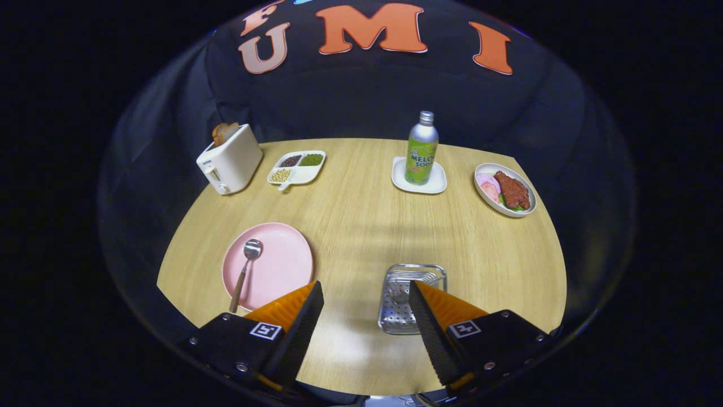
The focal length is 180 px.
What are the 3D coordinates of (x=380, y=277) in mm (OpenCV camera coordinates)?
(25, 131, 301)

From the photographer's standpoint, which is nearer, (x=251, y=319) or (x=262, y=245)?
(x=251, y=319)

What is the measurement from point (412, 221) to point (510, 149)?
2.095ft

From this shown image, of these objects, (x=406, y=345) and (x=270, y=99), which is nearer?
(x=406, y=345)

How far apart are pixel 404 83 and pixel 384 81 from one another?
66 mm

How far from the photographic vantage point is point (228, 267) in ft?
0.939

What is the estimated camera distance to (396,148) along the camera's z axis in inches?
22.37

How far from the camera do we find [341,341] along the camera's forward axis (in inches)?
8.82

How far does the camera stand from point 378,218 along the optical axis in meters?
0.387

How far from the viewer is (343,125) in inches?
26.65

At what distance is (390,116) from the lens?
23.73 inches

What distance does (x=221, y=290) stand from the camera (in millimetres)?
270

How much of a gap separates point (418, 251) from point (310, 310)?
263 millimetres

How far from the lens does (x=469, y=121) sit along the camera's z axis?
53.6cm

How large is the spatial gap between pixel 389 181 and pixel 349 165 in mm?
138

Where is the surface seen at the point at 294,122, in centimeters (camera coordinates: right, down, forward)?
(-32.7, -45.8, 69.9)

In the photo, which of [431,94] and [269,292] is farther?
[431,94]

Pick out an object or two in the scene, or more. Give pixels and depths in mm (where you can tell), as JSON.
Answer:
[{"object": "food plate", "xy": [505, 189], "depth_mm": 376}, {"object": "pink plate", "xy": [282, 266], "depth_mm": 313}, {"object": "soda bottle", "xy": [422, 148], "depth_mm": 348}, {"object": "toaster", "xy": [230, 158], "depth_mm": 387}, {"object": "snack tray", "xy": [298, 167], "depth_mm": 502}, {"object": "wire cutlery holder", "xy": [396, 296]}]
